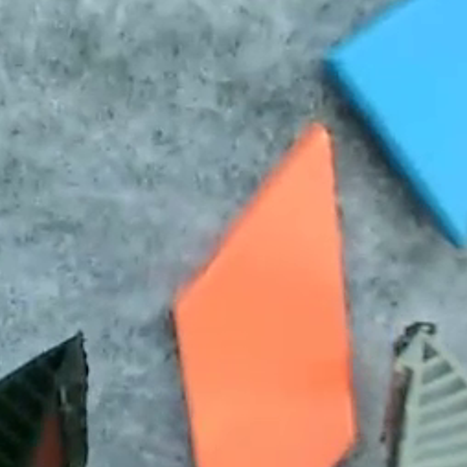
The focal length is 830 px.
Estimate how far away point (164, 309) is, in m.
0.133
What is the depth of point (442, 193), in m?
0.118
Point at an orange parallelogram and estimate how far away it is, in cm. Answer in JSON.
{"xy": [261, 322], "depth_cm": 12.9}
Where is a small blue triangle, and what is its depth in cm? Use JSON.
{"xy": [423, 67], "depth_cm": 11.5}
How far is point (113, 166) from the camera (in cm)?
12.9
